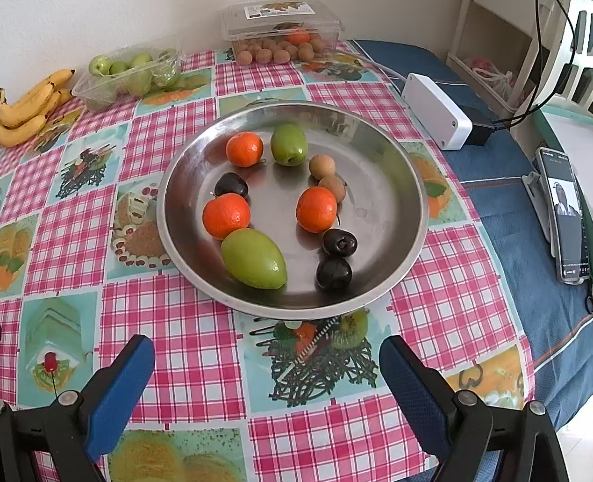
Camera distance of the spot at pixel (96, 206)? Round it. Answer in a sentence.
The camera depth at the spot at pixel (96, 206) is 26 cm.
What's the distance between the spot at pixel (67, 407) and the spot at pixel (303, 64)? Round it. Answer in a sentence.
Measured in 3D, the distance from the spot at pixel (67, 407) to the spot at pixel (303, 64) is 49 cm.
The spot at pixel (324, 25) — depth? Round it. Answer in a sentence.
Measured from the camera, the spot at pixel (324, 25) is 34 cm away.
